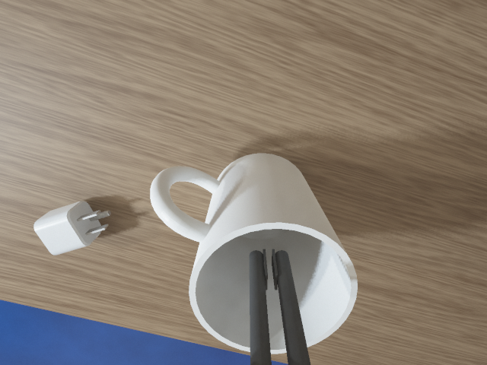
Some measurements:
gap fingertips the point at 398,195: 0.14 meters.
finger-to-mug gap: 0.03 meters.
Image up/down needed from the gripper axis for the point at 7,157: Up.
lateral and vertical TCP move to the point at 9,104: 0.18 meters left, 0.06 meters up.
